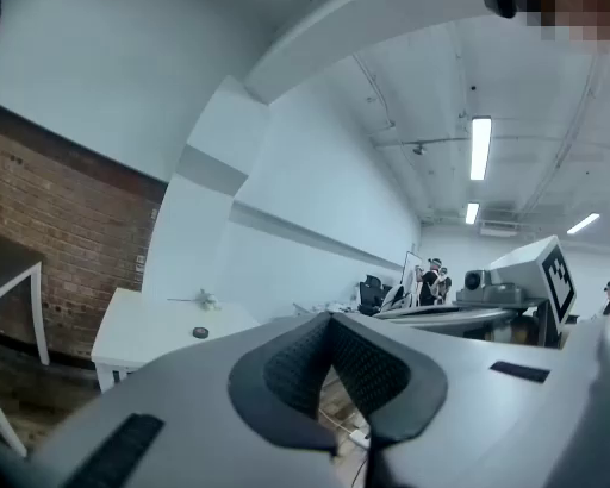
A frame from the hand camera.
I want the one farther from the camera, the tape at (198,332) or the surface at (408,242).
The surface at (408,242).
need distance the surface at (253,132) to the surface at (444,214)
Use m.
4.98 metres.
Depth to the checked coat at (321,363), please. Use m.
I can't see the checked coat here.
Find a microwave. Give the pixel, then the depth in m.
I can't see the microwave here.
